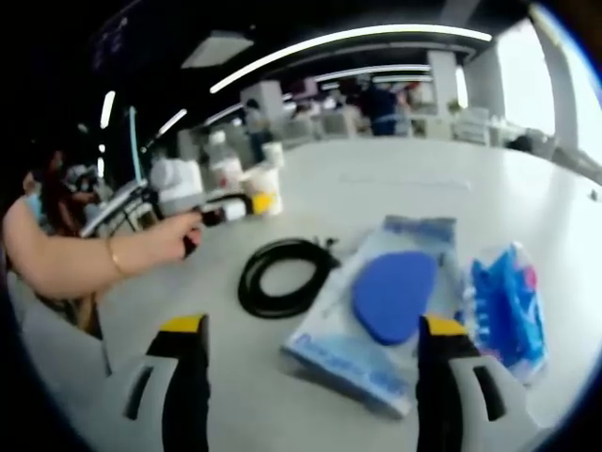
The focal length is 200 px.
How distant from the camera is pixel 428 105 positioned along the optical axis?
366.5 centimetres

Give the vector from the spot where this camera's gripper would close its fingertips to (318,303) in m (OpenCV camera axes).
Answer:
(-0.004, 0.010, 0.040)

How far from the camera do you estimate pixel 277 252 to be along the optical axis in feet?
0.82

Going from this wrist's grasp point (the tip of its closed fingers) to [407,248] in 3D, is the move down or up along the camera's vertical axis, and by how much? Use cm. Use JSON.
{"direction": "up", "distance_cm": 3.4}

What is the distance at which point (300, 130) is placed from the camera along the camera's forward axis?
2.66m

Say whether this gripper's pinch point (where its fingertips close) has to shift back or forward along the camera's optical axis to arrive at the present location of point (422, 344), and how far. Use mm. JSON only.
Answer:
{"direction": "back", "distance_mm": 49}

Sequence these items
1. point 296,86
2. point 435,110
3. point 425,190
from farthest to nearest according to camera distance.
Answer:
1. point 435,110
2. point 296,86
3. point 425,190

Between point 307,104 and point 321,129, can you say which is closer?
point 321,129

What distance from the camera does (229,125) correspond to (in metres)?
4.63

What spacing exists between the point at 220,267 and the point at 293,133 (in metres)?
2.87

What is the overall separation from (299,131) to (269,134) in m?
0.92

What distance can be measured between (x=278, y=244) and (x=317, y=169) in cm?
36.3

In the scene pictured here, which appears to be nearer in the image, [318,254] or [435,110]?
[318,254]

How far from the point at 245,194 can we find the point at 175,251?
5.68 inches

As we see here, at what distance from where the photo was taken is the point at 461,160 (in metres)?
0.45

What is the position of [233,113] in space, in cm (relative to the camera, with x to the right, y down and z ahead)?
(-217.0, -332.5, 472.0)

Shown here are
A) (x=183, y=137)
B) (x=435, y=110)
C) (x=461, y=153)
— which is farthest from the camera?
(x=183, y=137)

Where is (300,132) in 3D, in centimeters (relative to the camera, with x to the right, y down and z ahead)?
(-13.3, -142.2, 267.4)

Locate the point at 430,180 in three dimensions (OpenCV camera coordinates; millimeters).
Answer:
(261, -107, 367)

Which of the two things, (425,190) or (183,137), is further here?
(183,137)

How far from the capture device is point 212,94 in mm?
4223

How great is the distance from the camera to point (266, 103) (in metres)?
4.90

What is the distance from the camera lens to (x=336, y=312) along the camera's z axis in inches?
6.58

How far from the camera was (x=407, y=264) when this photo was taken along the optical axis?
0.609ft

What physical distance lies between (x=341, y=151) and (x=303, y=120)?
2233 mm

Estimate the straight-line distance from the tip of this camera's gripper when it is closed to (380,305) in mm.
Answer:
56

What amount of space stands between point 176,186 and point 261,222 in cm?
17.0
